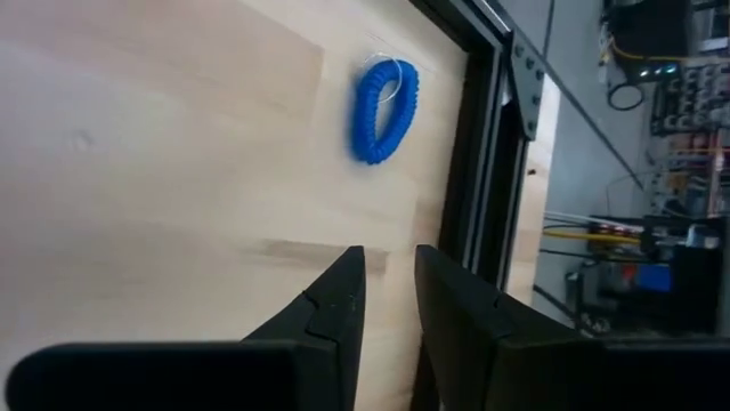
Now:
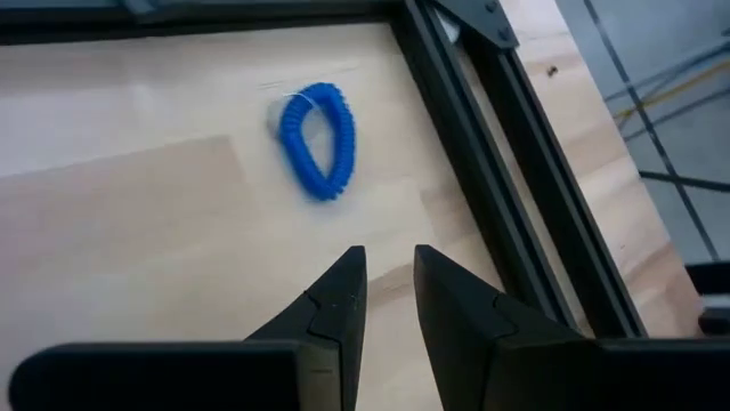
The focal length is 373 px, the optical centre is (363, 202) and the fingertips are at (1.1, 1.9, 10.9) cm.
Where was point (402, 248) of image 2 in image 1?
[381, 235]
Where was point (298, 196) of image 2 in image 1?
[341, 144]
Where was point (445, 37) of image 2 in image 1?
[500, 98]
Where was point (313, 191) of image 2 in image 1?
[357, 147]
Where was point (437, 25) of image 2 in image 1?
[501, 86]
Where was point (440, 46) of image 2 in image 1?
[495, 102]
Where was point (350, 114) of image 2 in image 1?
[415, 105]
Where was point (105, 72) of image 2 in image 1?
out of view
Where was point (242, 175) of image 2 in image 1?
[314, 93]
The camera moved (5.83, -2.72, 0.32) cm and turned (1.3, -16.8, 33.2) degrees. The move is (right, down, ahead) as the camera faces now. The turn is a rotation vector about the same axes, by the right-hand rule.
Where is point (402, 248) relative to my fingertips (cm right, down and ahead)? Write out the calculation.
Match in image 1: (381, 235)
Lens distortion: small
Corrected for the turn = (381, 235) rotated by (-1.3, 16.8, -33.2) degrees = (509, 197)
Shift in x = 509 − 402 = 107 px
Pixels from centre = 509 − 363 = 146 px
Depth = (focal length × move right − pixels from centre × move ahead) / shift = (373 × 5.83 − 146 × 0.32) / 107 = (2174.59 − 46.72) / 107 = 2127.87 / 107 = 19.9 cm
Right of the camera = (x − centre x) × depth / focal length = (402 − 363) × 19.9 / 373 = 2.1 cm
Down from the camera = (y − centre y) × depth / focal length = (248 − 202) × 19.9 / 373 = 2.5 cm
From the fingertips = (right, down, depth) − fingertips = (2.1, 2.5, 19.9) − (1.1, 1.9, 10.9) = (1.0, 0.6, 9.0) cm
Between the fingers? no
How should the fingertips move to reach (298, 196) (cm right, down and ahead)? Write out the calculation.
Match in image 1: (341, 144)
Lens distortion: small
Corrected for the turn = (341, 144) rotated by (-1.3, 16.8, -33.2) degrees = (419, 142)
Shift in x = 419 − 298 = 121 px
Pixels from centre = 419 − 363 = 56 px
Depth = (focal length × move right − pixels from centre × move ahead) / shift = (373 × 5.83 − 56 × 0.32) / 121 = (2174.59 − 17.92) / 121 = 2156.67 / 121 = 17.8 cm
Right of the camera = (x − centre x) × depth / focal length = (298 − 363) × 17.8 / 373 = -3.1 cm
Down from the camera = (y − centre y) × depth / focal length = (196 − 202) × 17.8 / 373 = -0.3 cm
From the fingertips = (right, down, depth) − fingertips = (-3.1, -0.3, 17.8) − (1.1, 1.9, 10.9) = (-4.2, -2.2, 6.9) cm
Between the fingers? no
